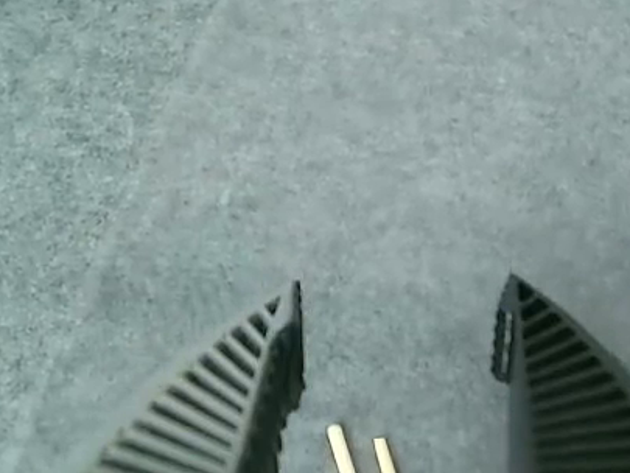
The scene depth at the worktop @ (487, 97) is 319 mm.
In the real scene, the spot at (156, 352) and the worktop @ (487, 97) are separated by 183 mm, point to point.
When the spot at (441, 461) and the spot at (472, 70) are compared by distance to the camera, the closer is the spot at (441, 461).
